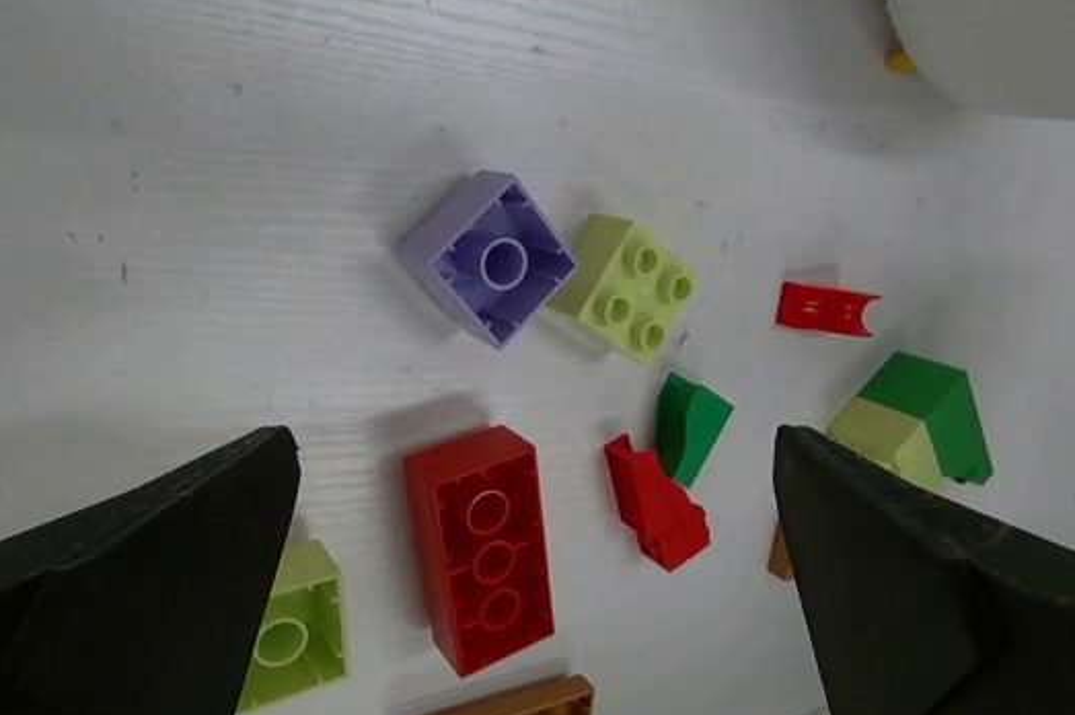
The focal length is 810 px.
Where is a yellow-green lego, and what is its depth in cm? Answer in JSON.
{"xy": [629, 288], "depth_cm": 22.7}
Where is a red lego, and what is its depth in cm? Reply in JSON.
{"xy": [475, 490], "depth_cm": 21.5}
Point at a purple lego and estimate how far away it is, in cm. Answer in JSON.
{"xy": [488, 253], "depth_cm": 20.7}
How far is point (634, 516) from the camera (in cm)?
26.6
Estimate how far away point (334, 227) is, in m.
0.197
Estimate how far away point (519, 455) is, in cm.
21.6
